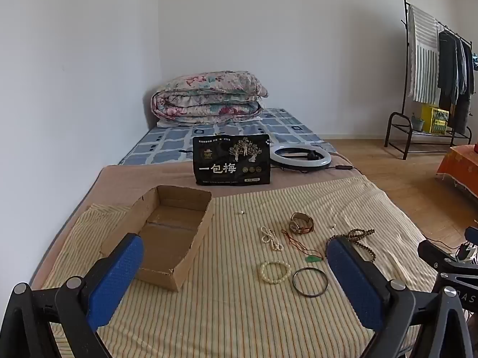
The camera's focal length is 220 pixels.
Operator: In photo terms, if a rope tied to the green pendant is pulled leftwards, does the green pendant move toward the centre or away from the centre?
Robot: toward the centre
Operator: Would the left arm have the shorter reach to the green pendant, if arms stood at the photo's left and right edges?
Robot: no
